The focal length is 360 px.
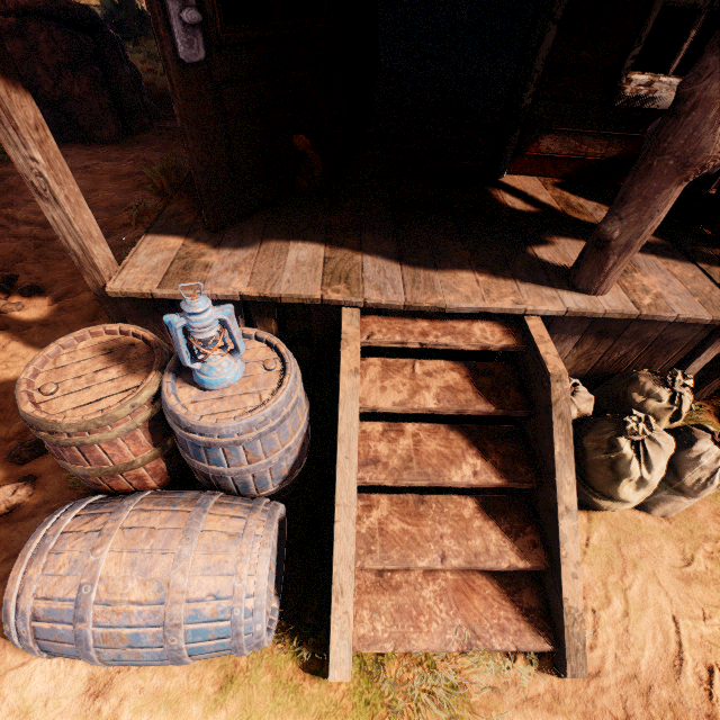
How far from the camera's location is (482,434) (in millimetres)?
2201

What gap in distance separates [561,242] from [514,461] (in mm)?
1743

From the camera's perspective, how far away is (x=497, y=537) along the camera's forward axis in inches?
77.6

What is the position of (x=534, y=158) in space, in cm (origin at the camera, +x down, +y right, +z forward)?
(-191, 166, 341)

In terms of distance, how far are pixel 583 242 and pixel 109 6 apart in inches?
505

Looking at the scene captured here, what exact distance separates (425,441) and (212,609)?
1.31 metres

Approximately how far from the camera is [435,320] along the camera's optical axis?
231 centimetres

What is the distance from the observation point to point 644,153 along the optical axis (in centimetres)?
182

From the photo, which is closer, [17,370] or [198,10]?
[198,10]

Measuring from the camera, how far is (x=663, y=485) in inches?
93.0

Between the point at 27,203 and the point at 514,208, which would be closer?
the point at 514,208

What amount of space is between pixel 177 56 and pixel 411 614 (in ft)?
10.1

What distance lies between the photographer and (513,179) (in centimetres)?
345

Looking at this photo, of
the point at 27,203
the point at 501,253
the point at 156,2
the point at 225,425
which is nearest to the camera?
the point at 225,425

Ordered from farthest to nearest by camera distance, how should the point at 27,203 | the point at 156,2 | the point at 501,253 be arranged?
the point at 27,203 → the point at 501,253 → the point at 156,2

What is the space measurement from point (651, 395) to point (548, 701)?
1.88 metres

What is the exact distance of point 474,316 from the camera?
236 cm

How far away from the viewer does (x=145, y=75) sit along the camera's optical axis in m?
7.21

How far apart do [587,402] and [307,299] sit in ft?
6.52

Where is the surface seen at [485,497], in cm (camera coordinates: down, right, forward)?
(81, 74, 211)

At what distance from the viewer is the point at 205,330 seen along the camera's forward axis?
1.45 meters

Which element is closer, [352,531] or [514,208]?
[352,531]

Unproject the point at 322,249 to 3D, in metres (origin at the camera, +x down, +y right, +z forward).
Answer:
(-0.76, -0.26, 2.46)
